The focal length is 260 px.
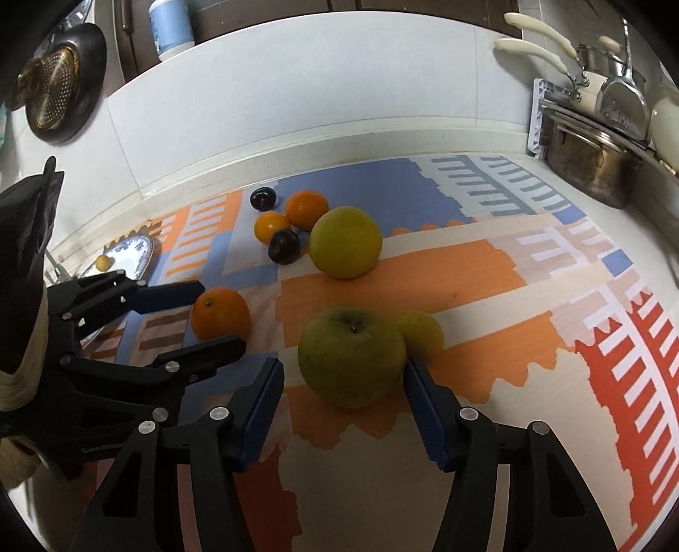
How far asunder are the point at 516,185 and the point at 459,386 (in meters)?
0.29

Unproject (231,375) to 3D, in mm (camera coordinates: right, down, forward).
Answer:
(-69, 51, 145)

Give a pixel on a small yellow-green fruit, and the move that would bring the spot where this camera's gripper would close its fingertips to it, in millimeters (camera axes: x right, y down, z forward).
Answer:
(422,333), offset (38, -16, -4)

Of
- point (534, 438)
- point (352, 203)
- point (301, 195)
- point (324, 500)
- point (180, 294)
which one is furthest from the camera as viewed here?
point (352, 203)

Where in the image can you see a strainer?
[55,85]

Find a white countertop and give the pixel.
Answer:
[647,244]

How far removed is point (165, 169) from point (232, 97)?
0.15m

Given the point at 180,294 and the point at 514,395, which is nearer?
the point at 514,395

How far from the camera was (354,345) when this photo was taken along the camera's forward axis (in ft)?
0.34

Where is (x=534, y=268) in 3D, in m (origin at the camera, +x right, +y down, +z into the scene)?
(0.156, -0.020, 0.173)

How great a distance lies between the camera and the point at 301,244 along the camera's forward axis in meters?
0.22

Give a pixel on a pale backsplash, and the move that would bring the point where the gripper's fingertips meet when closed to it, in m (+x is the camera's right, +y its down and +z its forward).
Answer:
[297, 85], offset (-0.065, -0.321, 0.143)

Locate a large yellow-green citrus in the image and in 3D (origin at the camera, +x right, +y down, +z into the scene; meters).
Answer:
[346, 242], at (0.002, -0.031, 0.162)

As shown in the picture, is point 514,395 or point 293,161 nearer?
point 514,395

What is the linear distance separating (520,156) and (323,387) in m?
0.50

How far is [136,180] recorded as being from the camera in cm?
30.1

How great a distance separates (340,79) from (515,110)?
0.33m

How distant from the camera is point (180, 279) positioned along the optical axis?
0.717 feet

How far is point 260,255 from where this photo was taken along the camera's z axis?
223 millimetres

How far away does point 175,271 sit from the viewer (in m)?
0.23

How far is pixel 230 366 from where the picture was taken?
0.490 feet

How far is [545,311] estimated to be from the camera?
14.4 centimetres

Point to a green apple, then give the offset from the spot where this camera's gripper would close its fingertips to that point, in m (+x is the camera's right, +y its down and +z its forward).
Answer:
(352,354), offset (0.002, -0.012, -0.029)
